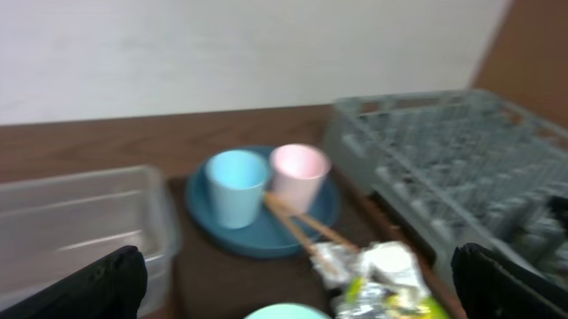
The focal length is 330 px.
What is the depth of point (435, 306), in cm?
39.5
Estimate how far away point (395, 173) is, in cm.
50.1
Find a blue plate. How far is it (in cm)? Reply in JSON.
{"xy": [261, 235], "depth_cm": 44.1}
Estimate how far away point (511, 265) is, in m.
0.074
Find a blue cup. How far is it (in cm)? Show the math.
Location: (237, 170)
Endpoints: (234, 151), (247, 225)
Size in pixels = sqrt((247 - 234)**2 + (225 - 151)**2) = 75 px
Actual size ~ 9.9 cm
Depth = focal length * actual size / size in pixels = 330 * 9.9 / 75 = 43.6 cm
